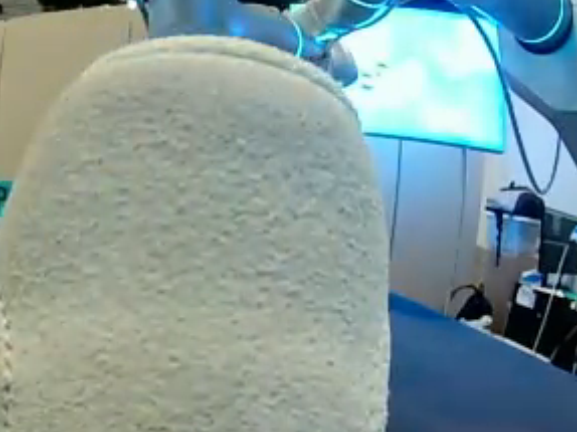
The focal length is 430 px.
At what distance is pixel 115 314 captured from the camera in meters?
0.049

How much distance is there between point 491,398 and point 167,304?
10.59 inches

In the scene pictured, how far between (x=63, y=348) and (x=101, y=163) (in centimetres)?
2.6

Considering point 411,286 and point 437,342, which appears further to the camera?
point 411,286

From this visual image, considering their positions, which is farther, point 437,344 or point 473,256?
point 473,256

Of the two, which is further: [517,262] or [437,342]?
[517,262]

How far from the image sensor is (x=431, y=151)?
102.96 inches

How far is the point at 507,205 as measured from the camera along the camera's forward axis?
8.999 feet

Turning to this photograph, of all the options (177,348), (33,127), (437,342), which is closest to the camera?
(177,348)

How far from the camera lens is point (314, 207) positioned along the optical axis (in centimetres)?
6.1

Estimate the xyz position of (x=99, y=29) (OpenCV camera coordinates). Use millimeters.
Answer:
(-960, -1074, 2030)

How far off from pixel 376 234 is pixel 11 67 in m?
2.574

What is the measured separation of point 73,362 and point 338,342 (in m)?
0.036

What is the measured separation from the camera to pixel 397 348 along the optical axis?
0.327m

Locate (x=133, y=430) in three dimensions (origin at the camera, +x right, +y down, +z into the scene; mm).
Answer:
(-18, 27, 45)

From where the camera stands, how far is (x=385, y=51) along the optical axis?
189.8 centimetres

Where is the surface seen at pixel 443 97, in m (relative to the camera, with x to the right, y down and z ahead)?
(0.752, -0.555, 1.860)

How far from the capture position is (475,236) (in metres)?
2.976

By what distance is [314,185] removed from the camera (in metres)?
0.062

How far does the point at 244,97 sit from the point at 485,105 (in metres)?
2.074

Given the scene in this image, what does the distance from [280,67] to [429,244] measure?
277.8 cm

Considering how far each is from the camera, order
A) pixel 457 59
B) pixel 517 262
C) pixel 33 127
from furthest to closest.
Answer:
pixel 517 262
pixel 33 127
pixel 457 59

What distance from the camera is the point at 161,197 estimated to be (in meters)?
0.054
